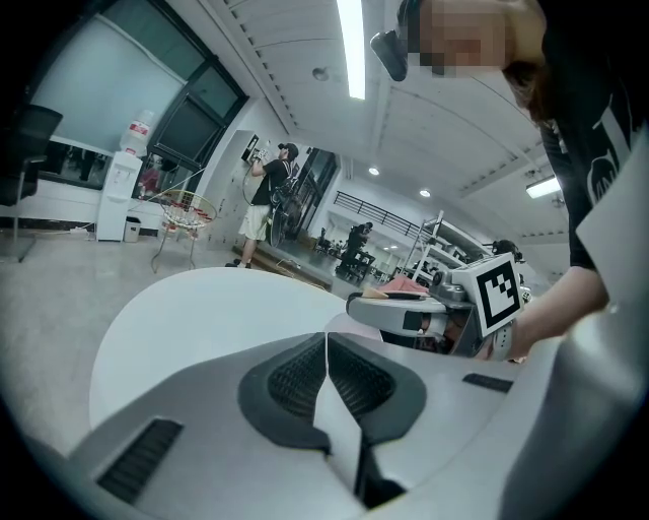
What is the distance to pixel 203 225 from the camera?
119.9cm

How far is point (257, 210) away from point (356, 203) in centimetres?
407.5

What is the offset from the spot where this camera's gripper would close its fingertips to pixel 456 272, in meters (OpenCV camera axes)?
(0.141, -0.038, 0.033)

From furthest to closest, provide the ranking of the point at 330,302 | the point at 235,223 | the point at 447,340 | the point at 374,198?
the point at 374,198, the point at 235,223, the point at 330,302, the point at 447,340

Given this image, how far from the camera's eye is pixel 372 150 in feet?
8.320

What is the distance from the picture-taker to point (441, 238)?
7.341ft

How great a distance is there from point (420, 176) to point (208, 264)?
3.888 meters

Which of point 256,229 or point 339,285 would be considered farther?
point 339,285

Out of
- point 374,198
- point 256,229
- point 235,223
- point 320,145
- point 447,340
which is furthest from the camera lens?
point 374,198

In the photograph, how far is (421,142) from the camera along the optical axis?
191.2 cm

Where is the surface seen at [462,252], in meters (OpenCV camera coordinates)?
(2.397, -0.122, 2.156)

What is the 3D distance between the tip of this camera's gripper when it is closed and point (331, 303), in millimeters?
333

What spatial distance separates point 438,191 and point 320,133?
2.781m

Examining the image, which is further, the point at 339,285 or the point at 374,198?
the point at 374,198

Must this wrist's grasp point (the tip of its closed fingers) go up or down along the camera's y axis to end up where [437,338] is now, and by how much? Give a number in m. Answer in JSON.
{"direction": "down", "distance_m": 0.026}

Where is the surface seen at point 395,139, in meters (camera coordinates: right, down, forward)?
(1.229, -2.098, 2.145)

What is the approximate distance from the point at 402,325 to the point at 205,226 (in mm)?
2418

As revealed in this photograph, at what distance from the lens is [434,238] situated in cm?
201.9

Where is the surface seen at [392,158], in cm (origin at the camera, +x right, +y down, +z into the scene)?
(134.7, -201.6, 261.2)

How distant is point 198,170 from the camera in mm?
1828

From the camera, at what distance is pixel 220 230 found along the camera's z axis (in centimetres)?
204.6

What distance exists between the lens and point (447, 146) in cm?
167.6

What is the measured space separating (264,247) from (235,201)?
1.130 m

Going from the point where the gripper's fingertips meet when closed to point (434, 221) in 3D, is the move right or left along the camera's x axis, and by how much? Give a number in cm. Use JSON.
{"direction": "right", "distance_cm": 179.0}

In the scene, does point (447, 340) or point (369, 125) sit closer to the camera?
point (447, 340)

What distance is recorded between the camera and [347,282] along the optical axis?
3.111 metres

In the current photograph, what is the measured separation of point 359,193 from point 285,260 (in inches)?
147.65
